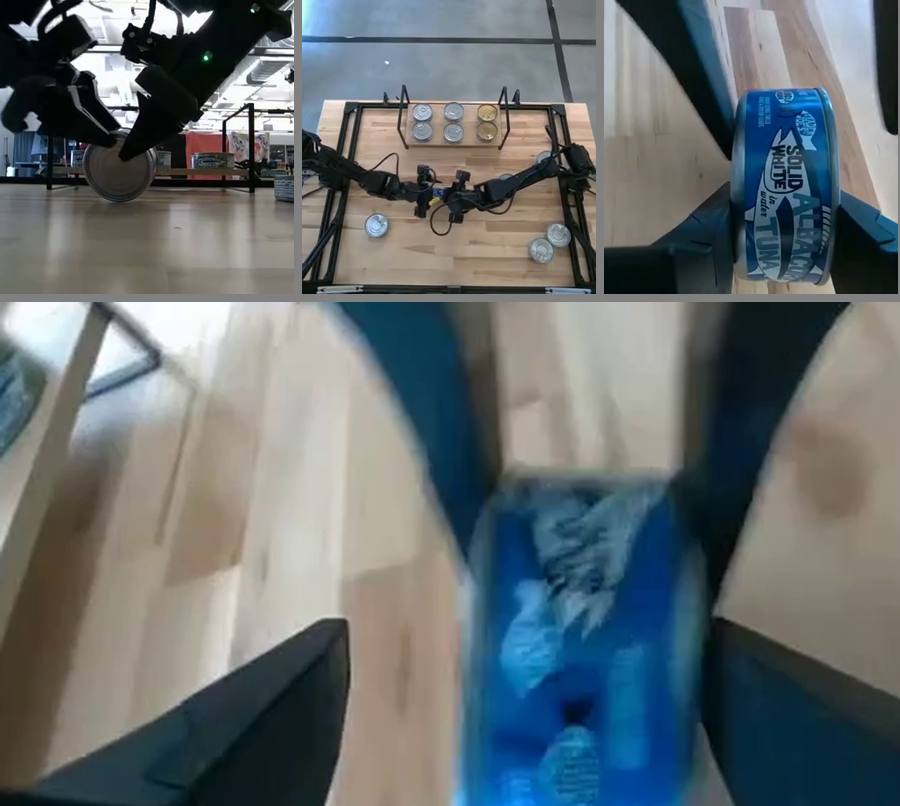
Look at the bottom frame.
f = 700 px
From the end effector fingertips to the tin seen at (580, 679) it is 0.5 inches.
